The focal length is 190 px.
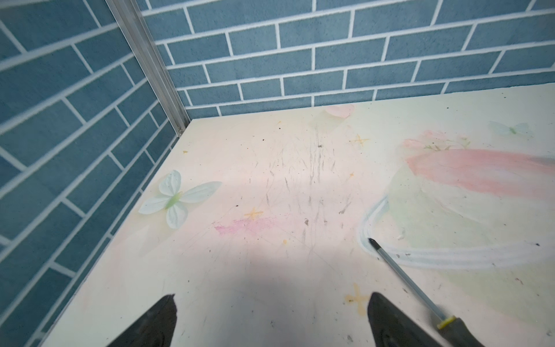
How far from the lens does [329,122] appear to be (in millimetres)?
349

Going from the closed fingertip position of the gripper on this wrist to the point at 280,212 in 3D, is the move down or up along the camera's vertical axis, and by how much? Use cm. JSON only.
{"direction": "up", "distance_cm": 2.2}

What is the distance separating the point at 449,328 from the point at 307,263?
10.9 cm

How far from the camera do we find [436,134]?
286 mm

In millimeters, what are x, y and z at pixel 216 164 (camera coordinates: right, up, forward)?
(-90, 35, 320)

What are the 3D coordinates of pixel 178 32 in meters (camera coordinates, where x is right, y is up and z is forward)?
(-0.168, 0.263, 0.353)

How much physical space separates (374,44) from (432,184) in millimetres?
249

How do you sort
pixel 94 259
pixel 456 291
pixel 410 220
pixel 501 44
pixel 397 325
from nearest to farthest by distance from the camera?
1. pixel 397 325
2. pixel 456 291
3. pixel 410 220
4. pixel 94 259
5. pixel 501 44

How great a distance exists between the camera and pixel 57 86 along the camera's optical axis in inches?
10.16

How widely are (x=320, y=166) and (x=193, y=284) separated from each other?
8.13 inches

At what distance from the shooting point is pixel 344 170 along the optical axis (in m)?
0.27

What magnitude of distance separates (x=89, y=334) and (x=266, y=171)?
24.7 centimetres

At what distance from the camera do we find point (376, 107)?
35.8 cm

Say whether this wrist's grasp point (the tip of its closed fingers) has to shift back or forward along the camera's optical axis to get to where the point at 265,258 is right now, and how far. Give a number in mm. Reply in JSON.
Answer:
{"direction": "forward", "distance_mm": 108}

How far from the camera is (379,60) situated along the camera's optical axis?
1.147 ft

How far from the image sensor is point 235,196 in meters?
0.27

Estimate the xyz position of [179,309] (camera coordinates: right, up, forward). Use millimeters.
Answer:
(-86, -107, 182)

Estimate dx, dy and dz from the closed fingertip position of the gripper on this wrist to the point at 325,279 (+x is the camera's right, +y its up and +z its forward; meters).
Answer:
(0.051, -0.029, 0.086)

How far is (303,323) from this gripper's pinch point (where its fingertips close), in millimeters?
90

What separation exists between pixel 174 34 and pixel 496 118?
0.54 m

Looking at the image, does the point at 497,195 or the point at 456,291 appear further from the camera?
the point at 497,195

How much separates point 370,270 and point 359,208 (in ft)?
0.22

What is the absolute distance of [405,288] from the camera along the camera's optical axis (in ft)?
0.55

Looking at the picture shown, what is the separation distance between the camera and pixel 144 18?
1.135 ft

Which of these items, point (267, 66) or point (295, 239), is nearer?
point (295, 239)

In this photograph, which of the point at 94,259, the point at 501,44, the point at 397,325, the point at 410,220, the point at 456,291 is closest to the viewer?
the point at 397,325

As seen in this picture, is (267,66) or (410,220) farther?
(267,66)
